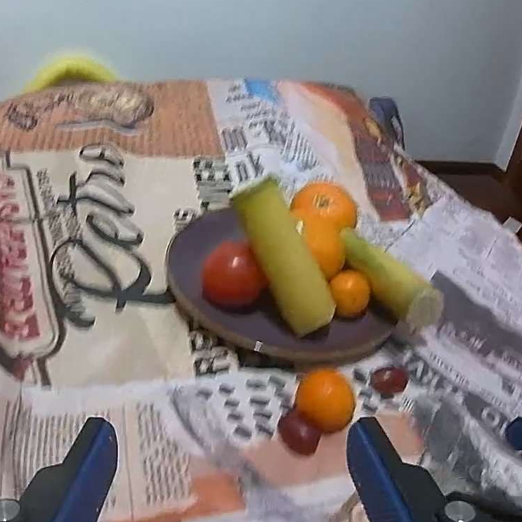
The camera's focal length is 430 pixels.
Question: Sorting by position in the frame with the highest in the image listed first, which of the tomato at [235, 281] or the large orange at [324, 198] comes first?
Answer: the large orange

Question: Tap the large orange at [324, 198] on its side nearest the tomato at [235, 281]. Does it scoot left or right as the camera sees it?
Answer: right

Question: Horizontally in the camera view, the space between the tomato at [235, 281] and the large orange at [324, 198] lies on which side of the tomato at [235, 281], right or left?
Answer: right

